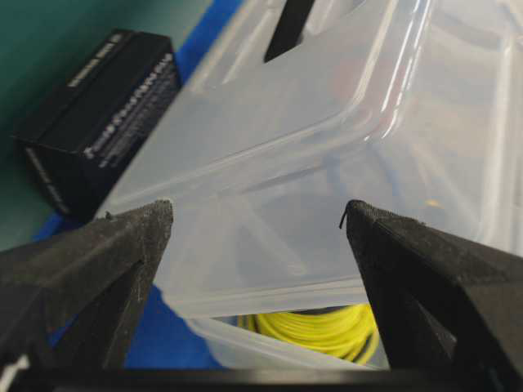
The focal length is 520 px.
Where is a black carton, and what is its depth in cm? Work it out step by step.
Location: (99, 122)
Endpoints: (59, 88), (142, 145)
Size in the image = √((142 - 59)² + (145 - 88)²) = 101 px
Real size ≈ 7.0 cm
Distance = focal length × real size / size in the image = 520 × 7.0 / 101 = 36.0 cm
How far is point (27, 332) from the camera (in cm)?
8.9
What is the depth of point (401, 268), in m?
0.117
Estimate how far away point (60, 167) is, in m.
0.339
